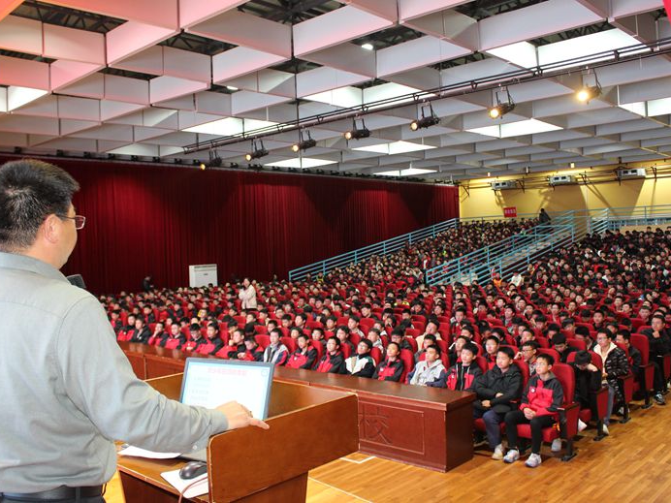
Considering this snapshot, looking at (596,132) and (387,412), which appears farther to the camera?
(596,132)

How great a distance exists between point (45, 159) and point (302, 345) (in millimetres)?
10484

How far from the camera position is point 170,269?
57.6 feet

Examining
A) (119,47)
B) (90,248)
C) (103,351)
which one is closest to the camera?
(103,351)

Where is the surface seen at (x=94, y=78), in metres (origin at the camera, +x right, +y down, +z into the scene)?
(-3.72, -2.68, 8.88)

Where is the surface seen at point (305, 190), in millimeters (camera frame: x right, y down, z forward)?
(-1087, -2244, 21210)

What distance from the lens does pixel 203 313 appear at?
11548 millimetres

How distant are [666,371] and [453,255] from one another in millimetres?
12353

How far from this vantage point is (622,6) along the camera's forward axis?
6221mm

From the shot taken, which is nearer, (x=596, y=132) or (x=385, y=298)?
(x=385, y=298)

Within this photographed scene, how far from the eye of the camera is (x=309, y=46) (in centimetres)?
696

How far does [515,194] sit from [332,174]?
9.39 m

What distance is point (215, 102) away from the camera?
10.5 m

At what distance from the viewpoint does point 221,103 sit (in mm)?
10561

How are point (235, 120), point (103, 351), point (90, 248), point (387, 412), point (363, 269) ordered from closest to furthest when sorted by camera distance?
point (103, 351) < point (387, 412) < point (235, 120) < point (90, 248) < point (363, 269)

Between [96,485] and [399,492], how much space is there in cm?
348

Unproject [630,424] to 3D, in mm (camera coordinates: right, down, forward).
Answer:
(3046, 1791, 5983)

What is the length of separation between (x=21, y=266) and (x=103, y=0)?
201 inches

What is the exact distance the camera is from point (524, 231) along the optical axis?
867 inches

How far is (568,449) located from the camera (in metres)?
5.08

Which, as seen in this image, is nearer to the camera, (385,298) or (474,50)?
(474,50)

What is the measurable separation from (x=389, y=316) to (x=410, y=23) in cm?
478

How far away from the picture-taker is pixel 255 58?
306 inches
